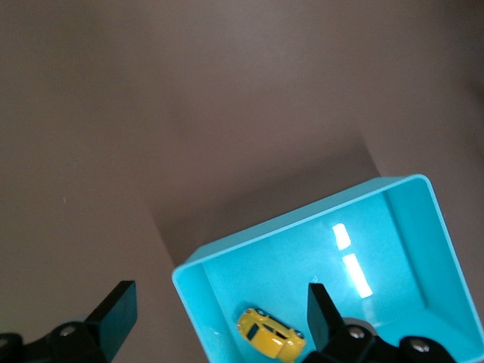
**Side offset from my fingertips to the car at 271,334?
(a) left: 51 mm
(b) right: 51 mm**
b

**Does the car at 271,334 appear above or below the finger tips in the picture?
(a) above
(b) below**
b

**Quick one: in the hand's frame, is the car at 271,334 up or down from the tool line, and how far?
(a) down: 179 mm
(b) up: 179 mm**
a

